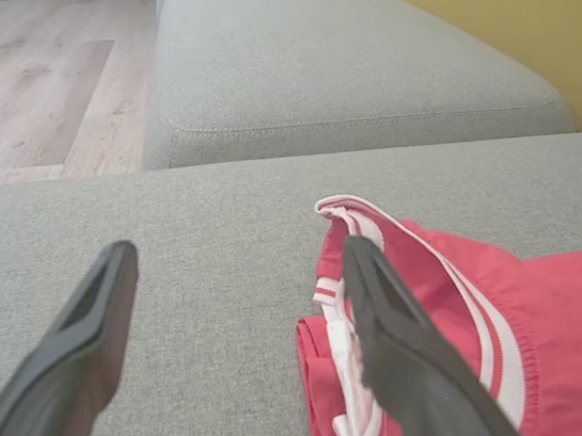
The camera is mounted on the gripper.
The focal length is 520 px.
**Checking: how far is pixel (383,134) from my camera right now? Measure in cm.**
64.8

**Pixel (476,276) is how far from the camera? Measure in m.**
0.261

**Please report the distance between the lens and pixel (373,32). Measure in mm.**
857

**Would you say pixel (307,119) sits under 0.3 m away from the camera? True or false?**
False.

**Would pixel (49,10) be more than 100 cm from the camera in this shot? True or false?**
True.

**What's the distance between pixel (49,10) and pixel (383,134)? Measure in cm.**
290.1

